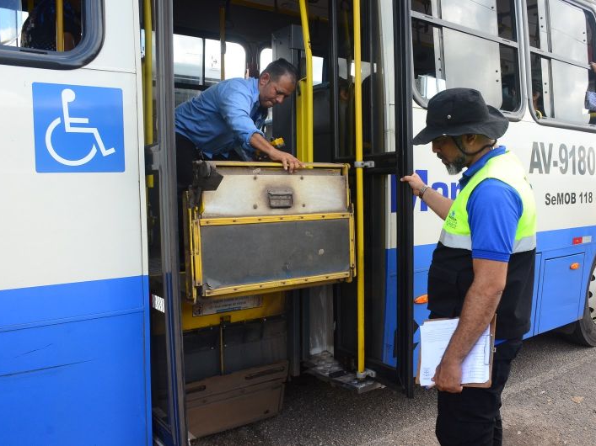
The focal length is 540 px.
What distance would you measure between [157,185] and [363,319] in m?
1.40

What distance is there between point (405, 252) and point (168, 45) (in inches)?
55.6

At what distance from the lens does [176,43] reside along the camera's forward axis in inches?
156

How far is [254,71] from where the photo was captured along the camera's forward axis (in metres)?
4.23

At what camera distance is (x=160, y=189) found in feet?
6.66

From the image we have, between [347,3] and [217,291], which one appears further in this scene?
[347,3]

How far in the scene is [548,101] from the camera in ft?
12.9

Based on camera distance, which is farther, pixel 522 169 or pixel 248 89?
pixel 248 89

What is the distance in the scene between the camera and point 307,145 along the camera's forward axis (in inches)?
124

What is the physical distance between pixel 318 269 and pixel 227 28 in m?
2.33

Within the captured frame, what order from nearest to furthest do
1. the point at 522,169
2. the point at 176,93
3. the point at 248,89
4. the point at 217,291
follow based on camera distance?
the point at 522,169, the point at 217,291, the point at 248,89, the point at 176,93

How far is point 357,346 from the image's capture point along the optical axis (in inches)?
117

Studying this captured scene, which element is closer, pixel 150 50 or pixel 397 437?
pixel 150 50

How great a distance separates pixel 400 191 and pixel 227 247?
0.89 meters

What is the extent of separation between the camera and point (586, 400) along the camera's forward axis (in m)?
3.71

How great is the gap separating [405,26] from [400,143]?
541mm

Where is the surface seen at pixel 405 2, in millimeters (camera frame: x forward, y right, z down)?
(2496, 498, -1030)

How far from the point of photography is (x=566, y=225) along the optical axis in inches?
161

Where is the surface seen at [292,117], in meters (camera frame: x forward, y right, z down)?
(3.38, -0.03, -0.66)

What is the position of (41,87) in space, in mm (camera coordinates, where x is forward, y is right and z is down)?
(1936, -906, -482)

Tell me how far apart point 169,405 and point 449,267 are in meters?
1.21

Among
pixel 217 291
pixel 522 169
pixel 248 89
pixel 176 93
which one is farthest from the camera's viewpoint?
pixel 176 93

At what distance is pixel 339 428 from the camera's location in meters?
3.30
